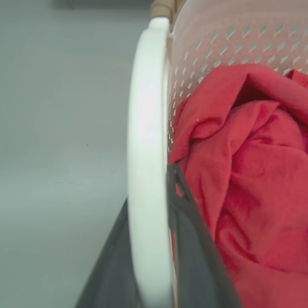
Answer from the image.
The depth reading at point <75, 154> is 36.2 centimetres.
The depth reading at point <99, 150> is 34.4 centimetres.
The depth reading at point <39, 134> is 37.4 centimetres.
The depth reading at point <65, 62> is 40.1 centimetres.
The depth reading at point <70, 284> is 31.5 centimetres.
